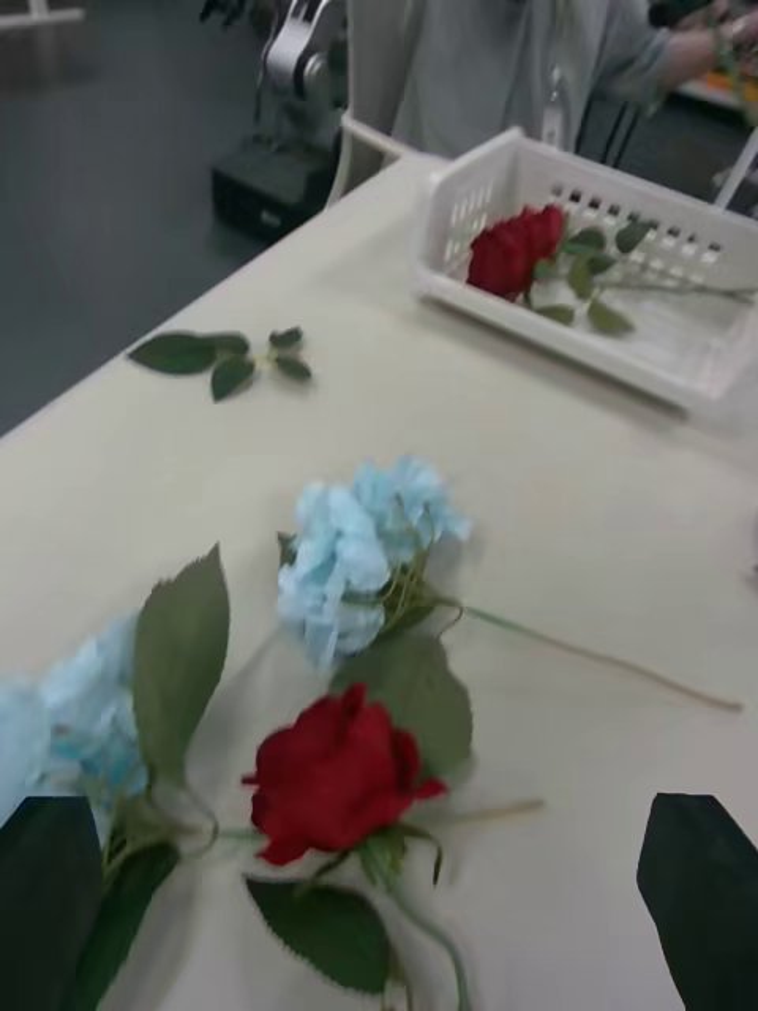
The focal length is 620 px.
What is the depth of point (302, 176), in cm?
224.7
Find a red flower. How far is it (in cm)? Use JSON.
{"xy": [346, 770], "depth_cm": 26.3}
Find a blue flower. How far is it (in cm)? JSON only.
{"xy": [82, 721], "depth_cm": 27.6}
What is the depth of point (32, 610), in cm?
36.9
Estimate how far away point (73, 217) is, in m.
2.181
